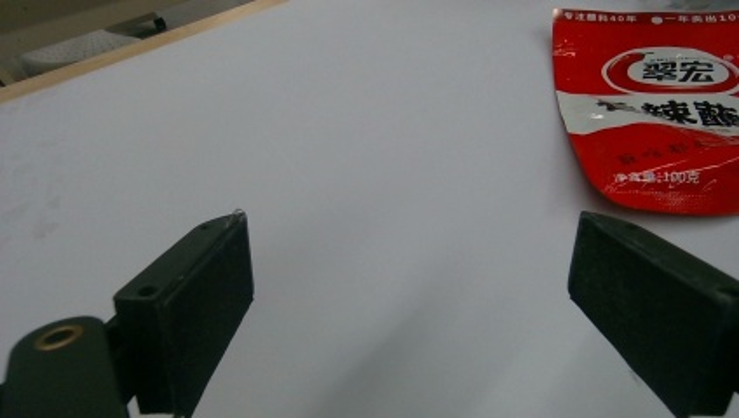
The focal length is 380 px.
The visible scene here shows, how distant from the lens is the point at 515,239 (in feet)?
0.623

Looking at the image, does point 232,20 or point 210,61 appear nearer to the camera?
point 210,61

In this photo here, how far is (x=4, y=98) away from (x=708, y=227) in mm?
555

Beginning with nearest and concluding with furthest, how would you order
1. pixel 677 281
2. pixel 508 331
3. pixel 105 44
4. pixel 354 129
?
pixel 677 281 → pixel 508 331 → pixel 354 129 → pixel 105 44

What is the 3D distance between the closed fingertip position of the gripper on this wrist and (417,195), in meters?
0.102

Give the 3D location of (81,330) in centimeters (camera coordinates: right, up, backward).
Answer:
(-4.8, -2.0, -6.2)

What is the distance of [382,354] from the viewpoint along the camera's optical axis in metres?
0.156

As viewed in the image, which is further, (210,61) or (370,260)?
(210,61)

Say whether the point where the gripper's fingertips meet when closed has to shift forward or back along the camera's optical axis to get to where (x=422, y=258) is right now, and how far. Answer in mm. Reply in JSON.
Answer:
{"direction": "forward", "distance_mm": 72}

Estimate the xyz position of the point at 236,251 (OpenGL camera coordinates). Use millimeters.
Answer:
(-31, -10, -87)

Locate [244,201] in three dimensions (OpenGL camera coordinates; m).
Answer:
(-0.073, 0.005, -0.220)

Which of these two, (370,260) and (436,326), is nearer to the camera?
(436,326)

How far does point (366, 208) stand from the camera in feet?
0.688

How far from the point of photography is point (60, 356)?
0.056m

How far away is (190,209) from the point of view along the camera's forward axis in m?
0.218

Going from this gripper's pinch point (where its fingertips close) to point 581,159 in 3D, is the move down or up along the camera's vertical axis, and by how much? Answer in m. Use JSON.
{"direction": "up", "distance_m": 0.035}

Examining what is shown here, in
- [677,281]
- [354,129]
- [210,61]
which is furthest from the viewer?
[210,61]

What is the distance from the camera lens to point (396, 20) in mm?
371

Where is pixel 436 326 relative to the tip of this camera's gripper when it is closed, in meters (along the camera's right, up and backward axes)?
(0.019, -0.043, -0.049)

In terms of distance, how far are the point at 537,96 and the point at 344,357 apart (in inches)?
8.81

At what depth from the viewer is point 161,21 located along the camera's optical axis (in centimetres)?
183.5

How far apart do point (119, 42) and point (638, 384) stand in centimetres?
196.0

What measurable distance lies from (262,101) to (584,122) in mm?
225

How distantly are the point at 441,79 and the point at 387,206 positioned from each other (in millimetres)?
137

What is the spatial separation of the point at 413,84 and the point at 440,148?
0.079 meters

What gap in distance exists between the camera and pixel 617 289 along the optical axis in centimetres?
8.1

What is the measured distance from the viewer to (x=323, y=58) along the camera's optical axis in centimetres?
32.8
